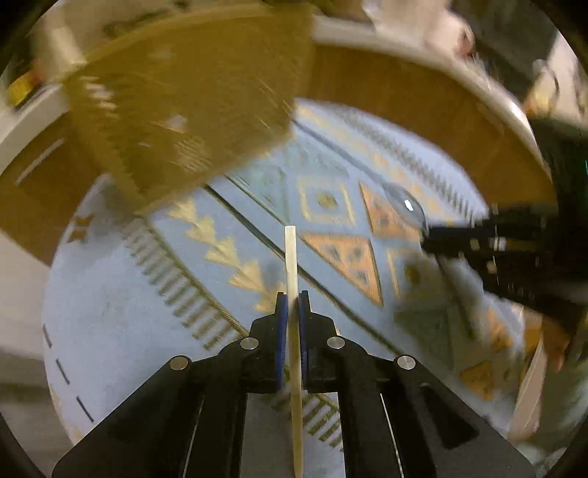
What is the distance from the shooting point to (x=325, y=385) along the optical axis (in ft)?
0.22

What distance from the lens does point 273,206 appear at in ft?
0.60

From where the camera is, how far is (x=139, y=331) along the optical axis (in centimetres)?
12.7

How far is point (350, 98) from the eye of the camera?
533 mm

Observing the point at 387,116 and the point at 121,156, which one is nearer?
the point at 121,156

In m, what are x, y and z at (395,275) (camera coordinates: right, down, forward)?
(0.085, 0.026, 0.175)

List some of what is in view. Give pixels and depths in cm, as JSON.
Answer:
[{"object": "thin pale wooden stick", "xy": [291, 253], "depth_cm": 13.5}, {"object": "wooden organizer tray", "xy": [184, 110], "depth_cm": 10.6}, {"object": "patterned blue mat", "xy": [110, 293], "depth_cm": 13.3}]

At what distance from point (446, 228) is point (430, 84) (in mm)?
868

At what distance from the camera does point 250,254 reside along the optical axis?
165 mm

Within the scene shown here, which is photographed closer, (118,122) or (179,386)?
(179,386)

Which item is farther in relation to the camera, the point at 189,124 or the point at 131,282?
the point at 131,282

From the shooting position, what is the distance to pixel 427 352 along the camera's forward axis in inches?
5.91

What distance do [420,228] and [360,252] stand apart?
78 mm

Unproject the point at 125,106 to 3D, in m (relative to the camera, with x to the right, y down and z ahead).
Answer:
(-0.088, -0.072, 0.077)

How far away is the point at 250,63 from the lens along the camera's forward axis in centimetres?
10.4

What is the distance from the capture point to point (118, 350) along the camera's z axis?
11.7cm

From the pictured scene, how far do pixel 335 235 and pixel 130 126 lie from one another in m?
0.17

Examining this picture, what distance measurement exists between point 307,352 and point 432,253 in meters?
0.14
